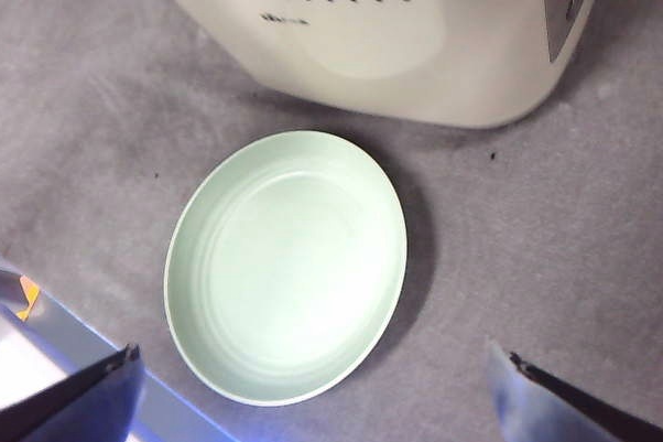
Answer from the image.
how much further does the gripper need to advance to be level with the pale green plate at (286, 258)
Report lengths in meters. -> About 0.234 meters, forward only.
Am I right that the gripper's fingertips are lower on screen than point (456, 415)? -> No.
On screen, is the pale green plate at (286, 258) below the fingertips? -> No.
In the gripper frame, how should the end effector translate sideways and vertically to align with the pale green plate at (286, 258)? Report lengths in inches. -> Move 0.9 inches to the left and 2.3 inches down.
